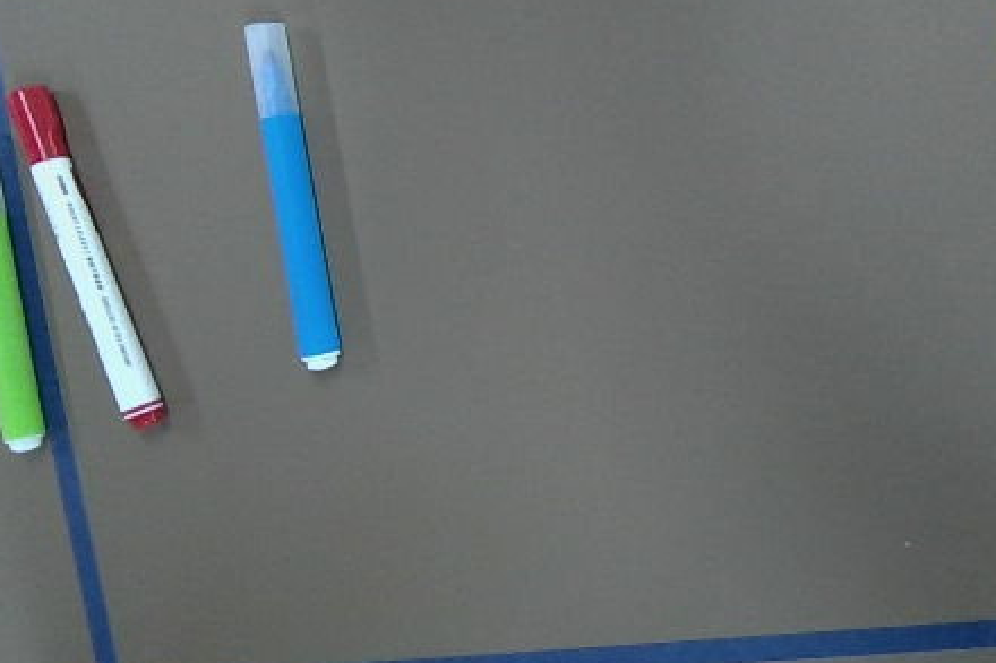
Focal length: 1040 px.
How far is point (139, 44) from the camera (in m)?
0.417
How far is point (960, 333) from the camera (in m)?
0.361
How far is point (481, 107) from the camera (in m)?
0.390
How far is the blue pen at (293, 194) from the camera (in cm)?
39.4
